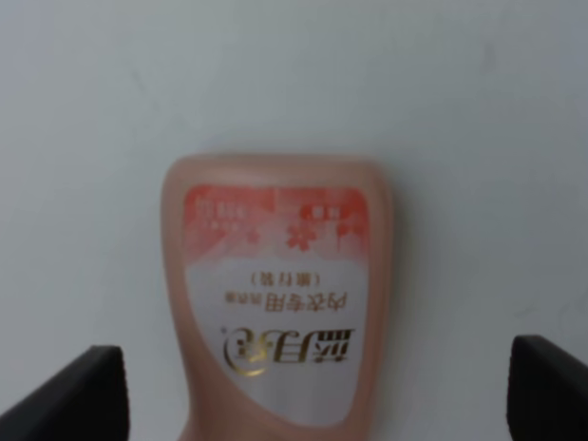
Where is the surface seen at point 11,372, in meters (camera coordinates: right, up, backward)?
(-0.083, -0.045, -0.171)

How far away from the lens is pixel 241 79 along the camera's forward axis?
155 mm

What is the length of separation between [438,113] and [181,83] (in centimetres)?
7.0

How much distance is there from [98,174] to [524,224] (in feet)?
0.391

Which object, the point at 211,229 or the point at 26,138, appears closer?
the point at 211,229

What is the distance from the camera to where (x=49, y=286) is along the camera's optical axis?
166 millimetres

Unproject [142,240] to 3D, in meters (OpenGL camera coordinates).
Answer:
(-0.043, -0.006, -0.163)

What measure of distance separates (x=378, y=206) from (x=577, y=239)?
2.61 inches

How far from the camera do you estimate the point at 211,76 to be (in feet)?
0.507

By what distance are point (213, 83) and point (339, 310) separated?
70 mm

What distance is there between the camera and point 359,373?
137 mm

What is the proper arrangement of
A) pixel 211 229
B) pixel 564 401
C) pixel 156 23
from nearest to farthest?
pixel 564 401 → pixel 211 229 → pixel 156 23

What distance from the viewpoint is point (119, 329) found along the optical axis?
168 mm

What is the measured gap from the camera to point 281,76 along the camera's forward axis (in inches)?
6.07

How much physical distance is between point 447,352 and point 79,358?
10.4 centimetres

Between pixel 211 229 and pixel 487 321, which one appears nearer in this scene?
pixel 211 229

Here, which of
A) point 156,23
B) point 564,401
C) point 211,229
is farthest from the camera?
point 156,23

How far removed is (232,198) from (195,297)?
25 mm

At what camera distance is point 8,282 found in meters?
0.166

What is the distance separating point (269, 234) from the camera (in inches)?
5.02

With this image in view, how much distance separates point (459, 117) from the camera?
6.11 inches

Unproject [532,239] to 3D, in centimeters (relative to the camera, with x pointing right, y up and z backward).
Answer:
(6.7, -0.5, -16.1)

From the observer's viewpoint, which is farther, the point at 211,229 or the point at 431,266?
the point at 431,266
